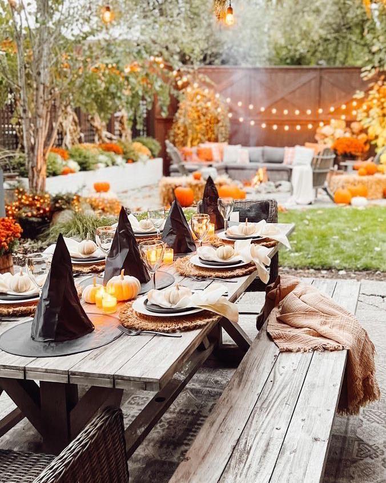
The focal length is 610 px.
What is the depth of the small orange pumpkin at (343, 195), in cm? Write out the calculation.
Opposite edges: (333, 196), (352, 196)
Actual size ≈ 30.4 cm
Size in pixels = 352 - 333 = 19 px
Depth = focal length × actual size / size in pixels = 610 × 30.4 / 19 = 976.0 cm
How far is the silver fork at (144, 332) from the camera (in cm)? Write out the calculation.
Opposite edges: (117, 327), (181, 337)
Actual size ≈ 22.4 cm
Size in pixels = √((181 - 117)² + (337 - 327)²) = 65 px
Depth = focal length × actual size / size in pixels = 610 × 22.4 / 65 = 210.2 cm
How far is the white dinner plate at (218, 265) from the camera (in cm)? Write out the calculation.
Opposite edges: (189, 258), (246, 265)
Actual size ≈ 26.8 cm
Size in pixels = √((246 - 189)² + (265 - 258)²) = 57 px
Depth = focal length × actual size / size in pixels = 610 × 26.8 / 57 = 286.8 cm
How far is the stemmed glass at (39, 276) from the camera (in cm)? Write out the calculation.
Opposite edges: (48, 255), (39, 294)
Actual size ≈ 14.7 cm
Size in pixels = √((48 - 39)² + (294 - 255)²) = 40 px
Depth = focal length × actual size / size in pixels = 610 × 14.7 / 40 = 224.2 cm
